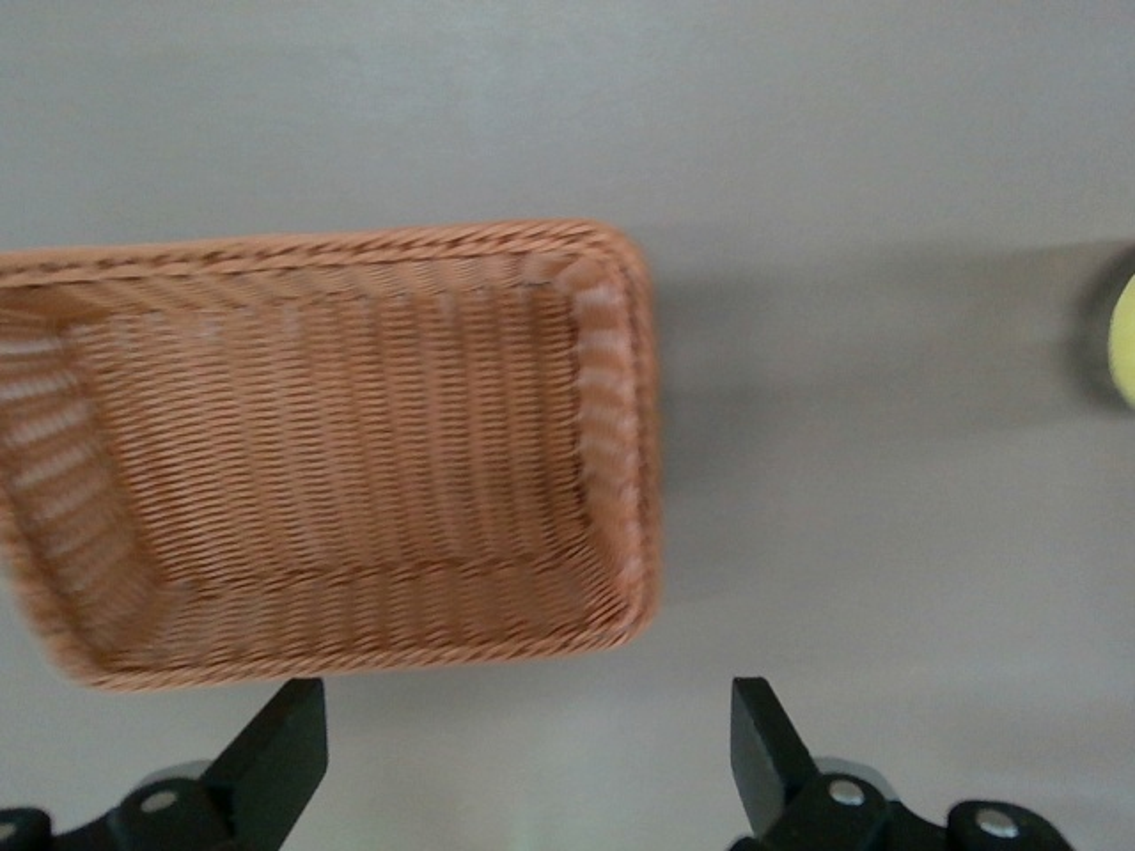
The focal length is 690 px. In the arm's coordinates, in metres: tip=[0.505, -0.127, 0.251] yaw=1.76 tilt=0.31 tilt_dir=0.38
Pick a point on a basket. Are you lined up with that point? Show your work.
Basket: pixel (297, 456)
Where the gripper would land: (526, 376)
Gap right in the image ≈ -0.136 m
Gap up in the image ≈ -0.042 m
Image right, in the arm's axes = (cos(yaw), sin(yaw)) = (cos(1.76), sin(1.76)) = (-0.188, 0.982)
Image up, in the arm's axes = (-sin(yaw), cos(yaw)) = (-0.982, -0.188)
Move = gap right * image right + gap up * image up = -0.136 * (-0.188, 0.982) + (-0.042) * (-0.982, -0.188) = (0.067, -0.126) m
Target = tip + move = (0.505, -0.127) + (0.067, -0.126) = (0.572, -0.253) m
Length of the move = sqrt(0.067^2 + (-0.126)^2) = 0.143 m
Lined up (within 0.02 m)? 0.143 >= 0.02, so no
